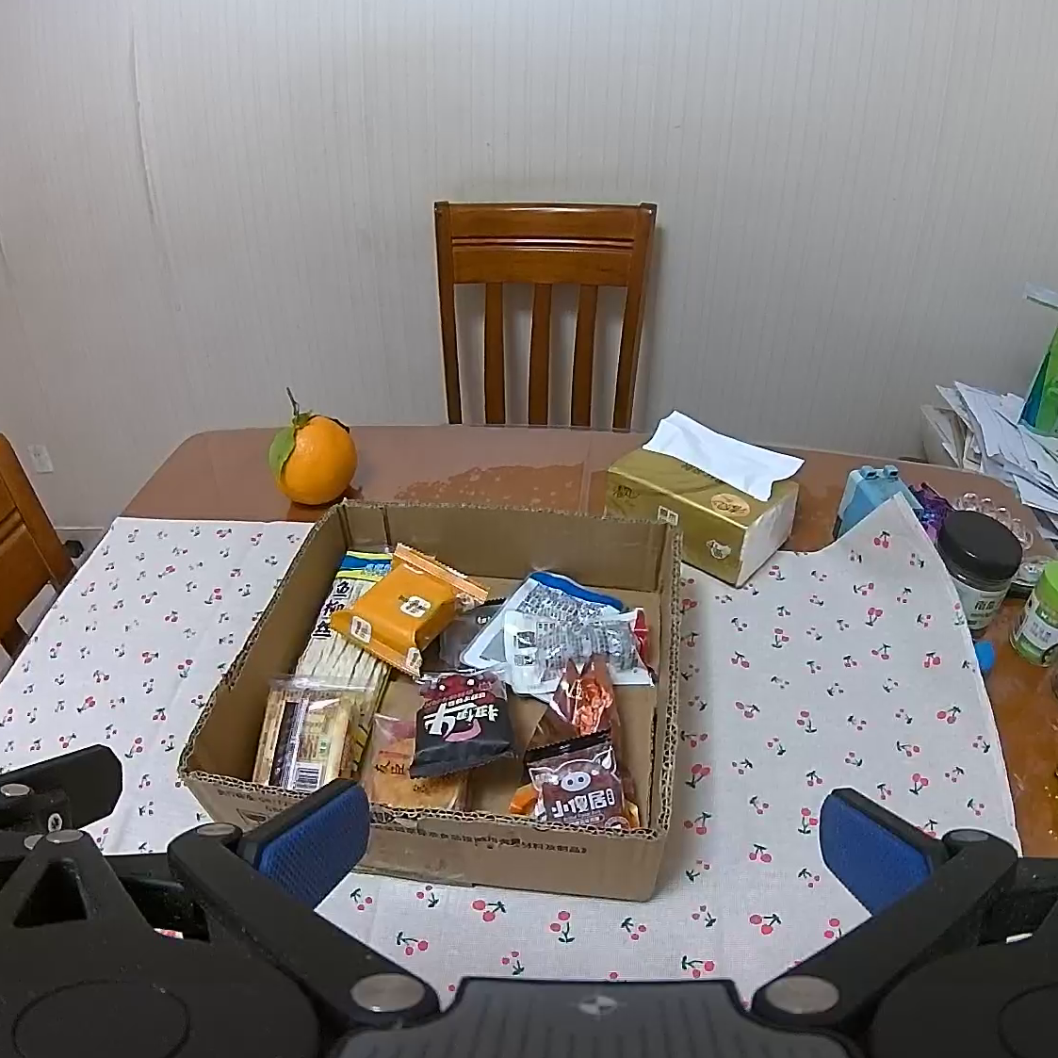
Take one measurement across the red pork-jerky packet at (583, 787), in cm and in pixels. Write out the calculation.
True span ≈ 4.6 cm
Endpoints: (536, 799), (620, 778)
Span in the image = √((620 - 536)² + (799 - 778)²) = 87 px
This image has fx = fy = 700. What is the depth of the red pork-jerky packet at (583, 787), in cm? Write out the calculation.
Depth = focal length × true span / span in the image = 700 × 4.6 / 87 = 37.0 cm
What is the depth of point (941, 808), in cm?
40.2
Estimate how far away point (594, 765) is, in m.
0.37
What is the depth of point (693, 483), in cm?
53.9
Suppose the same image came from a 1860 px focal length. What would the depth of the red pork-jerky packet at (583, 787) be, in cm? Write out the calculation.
Depth = focal length × true span / span in the image = 1860 × 4.6 / 87 = 98.3 cm
